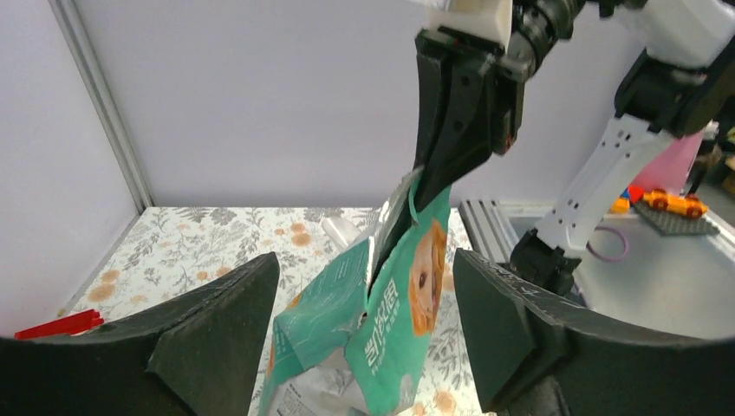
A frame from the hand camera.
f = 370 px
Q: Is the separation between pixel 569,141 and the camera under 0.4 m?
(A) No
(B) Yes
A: A
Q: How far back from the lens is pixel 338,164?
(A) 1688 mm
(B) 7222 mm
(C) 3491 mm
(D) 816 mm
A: D
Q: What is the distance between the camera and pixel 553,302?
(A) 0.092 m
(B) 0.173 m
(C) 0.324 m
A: A
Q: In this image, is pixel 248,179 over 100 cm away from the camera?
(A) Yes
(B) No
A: B
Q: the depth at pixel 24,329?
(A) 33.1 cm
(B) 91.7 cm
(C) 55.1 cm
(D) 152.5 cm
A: C
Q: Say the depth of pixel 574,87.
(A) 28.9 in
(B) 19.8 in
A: A
